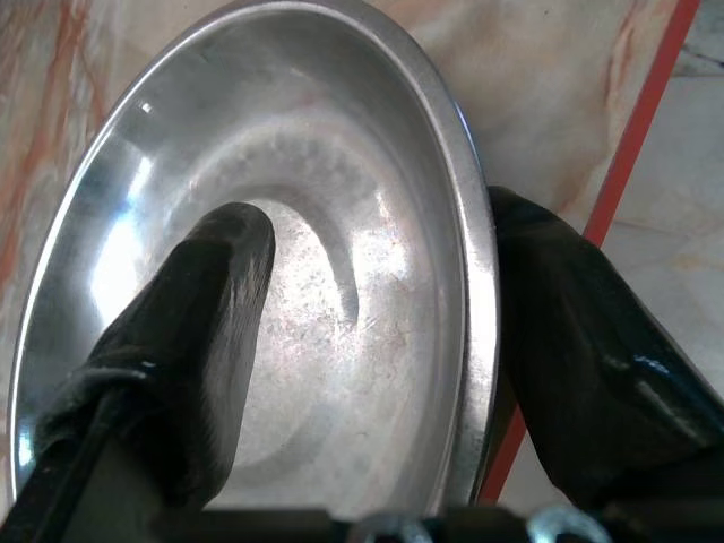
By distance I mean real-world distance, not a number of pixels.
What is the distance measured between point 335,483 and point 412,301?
0.175ft

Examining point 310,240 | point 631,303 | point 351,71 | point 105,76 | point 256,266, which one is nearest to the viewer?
point 631,303

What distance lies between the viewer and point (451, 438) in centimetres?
7.0

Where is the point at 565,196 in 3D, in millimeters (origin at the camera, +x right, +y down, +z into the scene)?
(47, -16, 104)

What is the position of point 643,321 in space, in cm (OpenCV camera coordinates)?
(3.7, 0.7, 5.9)

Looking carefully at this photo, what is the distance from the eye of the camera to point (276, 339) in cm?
14.3

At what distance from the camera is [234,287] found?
69 mm

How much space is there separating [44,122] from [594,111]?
370 mm

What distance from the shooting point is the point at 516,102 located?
0.116m

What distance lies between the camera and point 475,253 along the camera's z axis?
7.1cm

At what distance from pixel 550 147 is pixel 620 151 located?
1.5 cm

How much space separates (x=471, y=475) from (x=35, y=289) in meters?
0.196

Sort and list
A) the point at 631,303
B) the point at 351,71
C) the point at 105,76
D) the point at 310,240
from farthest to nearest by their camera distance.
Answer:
the point at 105,76
the point at 310,240
the point at 351,71
the point at 631,303

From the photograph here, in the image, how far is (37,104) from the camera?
0.351m

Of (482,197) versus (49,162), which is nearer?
(482,197)

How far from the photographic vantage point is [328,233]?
14.0cm

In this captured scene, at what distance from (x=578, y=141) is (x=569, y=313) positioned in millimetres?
58

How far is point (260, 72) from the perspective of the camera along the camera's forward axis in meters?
0.147

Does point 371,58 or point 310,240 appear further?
point 310,240

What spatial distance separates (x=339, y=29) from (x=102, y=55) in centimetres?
25.6

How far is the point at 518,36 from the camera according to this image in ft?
0.390

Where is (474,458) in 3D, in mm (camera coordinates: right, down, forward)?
(17, 29, 66)

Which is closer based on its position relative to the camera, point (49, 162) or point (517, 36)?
point (517, 36)
